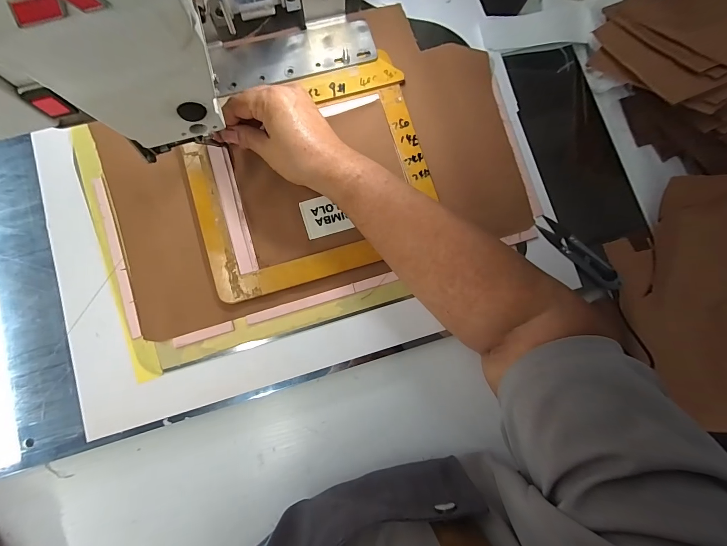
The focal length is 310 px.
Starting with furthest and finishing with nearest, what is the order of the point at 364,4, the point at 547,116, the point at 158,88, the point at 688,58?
the point at 547,116
the point at 364,4
the point at 688,58
the point at 158,88

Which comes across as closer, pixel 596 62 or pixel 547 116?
pixel 596 62

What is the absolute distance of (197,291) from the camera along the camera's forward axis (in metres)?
0.306

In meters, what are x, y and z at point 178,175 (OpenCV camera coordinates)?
(-0.191, -0.100, 0.322)

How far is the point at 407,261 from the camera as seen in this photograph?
26.9cm

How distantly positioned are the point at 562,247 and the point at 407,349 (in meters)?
0.196

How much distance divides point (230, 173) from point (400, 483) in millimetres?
326

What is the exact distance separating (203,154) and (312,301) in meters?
0.187

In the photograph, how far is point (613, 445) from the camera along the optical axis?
6.75 inches

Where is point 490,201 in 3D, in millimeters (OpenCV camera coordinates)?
(138, -77, 339)

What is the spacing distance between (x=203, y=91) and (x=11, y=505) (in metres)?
0.417

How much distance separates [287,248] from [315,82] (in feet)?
0.583

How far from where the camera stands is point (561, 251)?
32.8cm

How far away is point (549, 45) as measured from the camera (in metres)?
0.359

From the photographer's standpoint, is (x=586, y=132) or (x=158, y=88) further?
(x=586, y=132)

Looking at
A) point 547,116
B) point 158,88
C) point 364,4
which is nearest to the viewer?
point 158,88

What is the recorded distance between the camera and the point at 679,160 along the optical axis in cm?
36.6

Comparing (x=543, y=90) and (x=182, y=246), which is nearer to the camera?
(x=182, y=246)

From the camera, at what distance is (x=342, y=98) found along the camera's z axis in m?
0.332

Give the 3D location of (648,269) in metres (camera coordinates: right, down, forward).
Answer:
(0.305, -0.004, 0.335)

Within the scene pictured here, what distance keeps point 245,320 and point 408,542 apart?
0.221 m

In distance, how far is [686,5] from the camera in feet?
1.041

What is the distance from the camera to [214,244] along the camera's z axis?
0.309m
